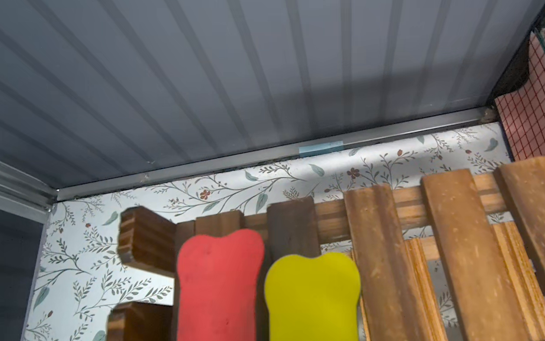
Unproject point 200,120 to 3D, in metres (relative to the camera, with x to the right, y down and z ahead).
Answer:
(-0.100, -0.066, 0.459)

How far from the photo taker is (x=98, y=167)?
1.799ft

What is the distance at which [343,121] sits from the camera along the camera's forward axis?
18.49 inches

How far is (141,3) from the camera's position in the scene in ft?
1.036

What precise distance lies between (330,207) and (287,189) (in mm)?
304

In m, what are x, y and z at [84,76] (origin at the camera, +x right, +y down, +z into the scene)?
(-0.210, -0.098, 0.388)

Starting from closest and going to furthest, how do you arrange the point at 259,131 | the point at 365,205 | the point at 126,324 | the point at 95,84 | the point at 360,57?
the point at 126,324, the point at 365,205, the point at 360,57, the point at 95,84, the point at 259,131

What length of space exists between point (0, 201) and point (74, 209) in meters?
0.104

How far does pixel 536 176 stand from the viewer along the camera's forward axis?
124mm

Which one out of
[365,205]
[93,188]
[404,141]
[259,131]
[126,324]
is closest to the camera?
[126,324]

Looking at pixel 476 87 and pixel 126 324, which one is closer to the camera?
pixel 126 324

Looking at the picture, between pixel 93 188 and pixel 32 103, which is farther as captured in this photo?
pixel 93 188

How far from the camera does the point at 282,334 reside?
10.3cm

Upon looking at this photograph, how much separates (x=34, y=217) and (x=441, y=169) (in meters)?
0.681

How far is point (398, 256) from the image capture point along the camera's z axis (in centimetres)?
12.3

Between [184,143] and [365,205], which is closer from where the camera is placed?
[365,205]

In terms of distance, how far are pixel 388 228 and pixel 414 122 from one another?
14.91 inches

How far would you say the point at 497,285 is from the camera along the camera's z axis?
0.108 m

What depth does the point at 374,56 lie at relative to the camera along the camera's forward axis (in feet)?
1.203

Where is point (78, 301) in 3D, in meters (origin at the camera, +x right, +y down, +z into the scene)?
(-0.273, 0.179, 0.458)

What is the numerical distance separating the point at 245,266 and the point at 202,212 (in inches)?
14.22

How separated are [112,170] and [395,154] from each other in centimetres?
47.6

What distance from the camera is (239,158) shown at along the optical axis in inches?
20.32
